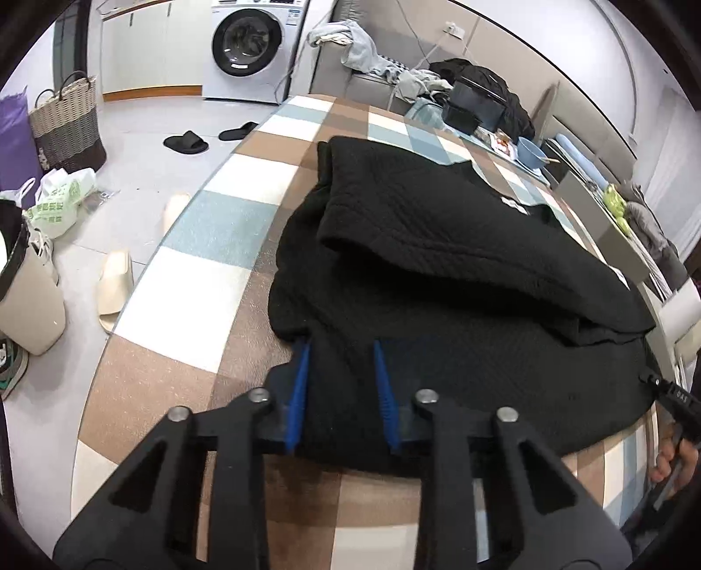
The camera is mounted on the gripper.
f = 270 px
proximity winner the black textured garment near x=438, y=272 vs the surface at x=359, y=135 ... the black textured garment near x=438, y=272
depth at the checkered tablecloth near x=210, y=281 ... 14.7 cm
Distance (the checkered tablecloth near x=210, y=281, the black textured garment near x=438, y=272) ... 12.8 cm
